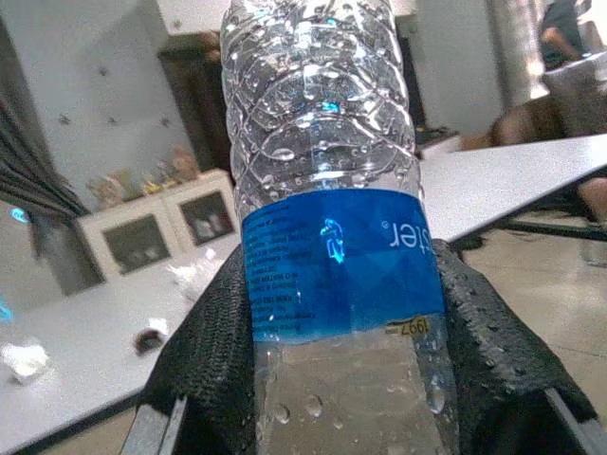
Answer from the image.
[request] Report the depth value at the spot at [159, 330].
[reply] That's 58.8 cm.
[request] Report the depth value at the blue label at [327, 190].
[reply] That's 7.0 cm.
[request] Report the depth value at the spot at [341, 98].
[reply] That's 8.1 cm.
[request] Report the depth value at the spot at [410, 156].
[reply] That's 8.6 cm.
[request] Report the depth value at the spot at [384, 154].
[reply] That's 8.1 cm.
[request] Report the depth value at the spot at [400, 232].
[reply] That's 7.1 cm.
